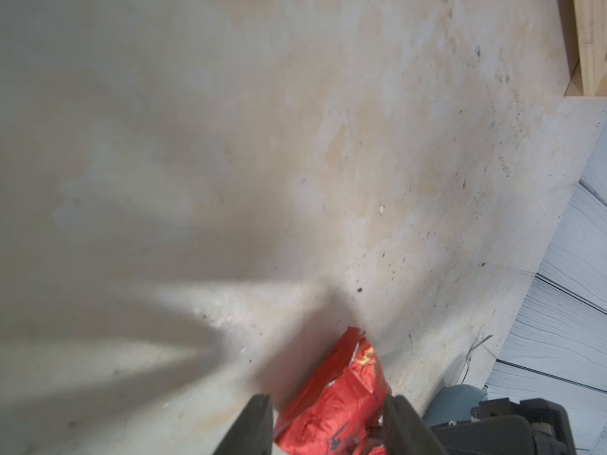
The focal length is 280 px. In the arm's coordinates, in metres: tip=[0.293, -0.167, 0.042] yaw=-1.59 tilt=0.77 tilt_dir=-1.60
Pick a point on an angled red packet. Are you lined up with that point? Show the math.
Angled red packet: at (326, 421)
Spot straight below the gripper: (270, 352)
Gap right in the picture ≈ 0.009 m
Gap up in the picture ≈ -0.028 m
Picture right, in the arm's axes = (cos(yaw), sin(yaw)) = (cos(-1.59), sin(-1.59)) = (-0.019, -1.000)
Picture up, in the arm's axes = (-sin(yaw), cos(yaw)) = (1.000, -0.019)
Move = gap right × picture right + gap up × picture up = 0.009 × (-0.019, -1.000) + (-0.028) × (1.000, -0.019) = (-0.028, -0.008) m
Goal = tip + move = (0.293, -0.167) + (-0.028, -0.008) = (0.265, -0.175) m
Distance to move = √((-0.028)² + (-0.008)²) = 0.029 m
Lined up (within 0.02 m)? 0.029 ≥ 0.02, so no
